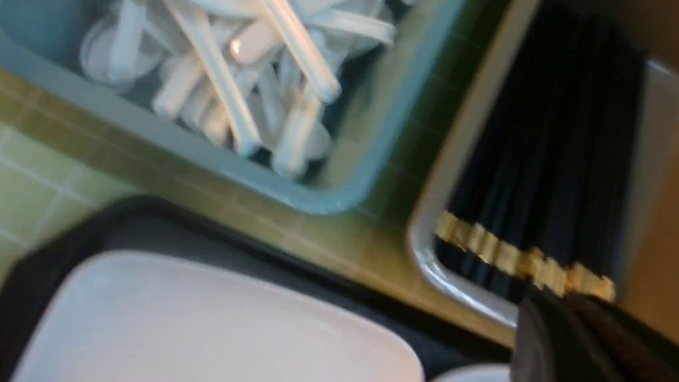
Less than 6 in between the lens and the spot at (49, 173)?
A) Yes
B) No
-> B)
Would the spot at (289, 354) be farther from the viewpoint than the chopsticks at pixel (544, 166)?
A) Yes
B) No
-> B)
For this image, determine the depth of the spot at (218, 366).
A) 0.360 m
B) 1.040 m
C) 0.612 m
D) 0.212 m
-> A)
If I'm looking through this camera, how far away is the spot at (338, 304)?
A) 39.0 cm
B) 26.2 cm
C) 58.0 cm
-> A)
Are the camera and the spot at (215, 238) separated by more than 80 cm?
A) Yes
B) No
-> B)
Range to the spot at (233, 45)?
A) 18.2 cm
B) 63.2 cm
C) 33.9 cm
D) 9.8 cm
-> C)
